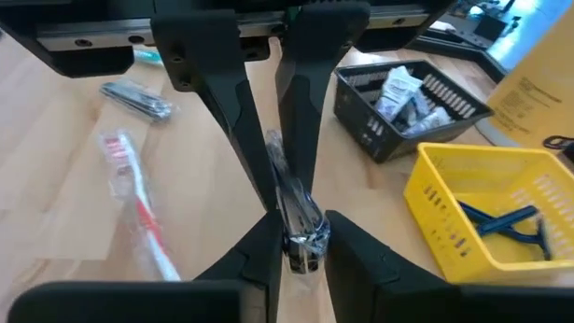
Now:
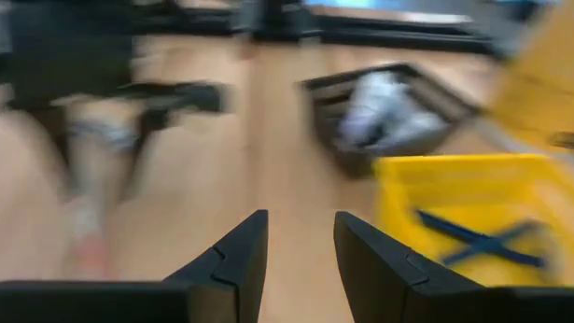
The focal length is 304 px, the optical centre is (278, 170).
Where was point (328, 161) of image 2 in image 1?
[355, 144]
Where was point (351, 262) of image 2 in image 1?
on the gripper
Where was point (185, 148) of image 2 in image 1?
hidden
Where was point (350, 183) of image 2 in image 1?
[378, 166]
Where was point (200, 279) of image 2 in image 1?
on the gripper
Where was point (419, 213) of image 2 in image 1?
hidden
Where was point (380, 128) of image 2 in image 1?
[405, 118]
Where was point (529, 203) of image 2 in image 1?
[530, 192]
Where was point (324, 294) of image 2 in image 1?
hidden
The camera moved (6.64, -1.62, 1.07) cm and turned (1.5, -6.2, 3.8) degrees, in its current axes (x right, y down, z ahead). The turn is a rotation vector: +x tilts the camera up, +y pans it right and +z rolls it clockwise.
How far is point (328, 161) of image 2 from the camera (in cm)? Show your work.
In image 1: (355, 144)
Lens distortion: small
Corrected for the turn = (355, 144) rotated by (-1.5, 6.2, -3.8) degrees = (389, 145)
Shift in x = 389 - 328 = 61 px
Pixels from centre = 389 - 278 = 111 px
Depth = (focal length · move right - pixels from centre · move ahead) / shift = (304 · 6.64 - 111 · 1.07) / 61 = (2018.56 - 118.77) / 61 = 1899.79 / 61 = 31.1 cm
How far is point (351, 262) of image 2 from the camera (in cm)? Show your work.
In image 1: it moves with the camera, so can't triangulate
Estimated depth ≈ 8.8 cm
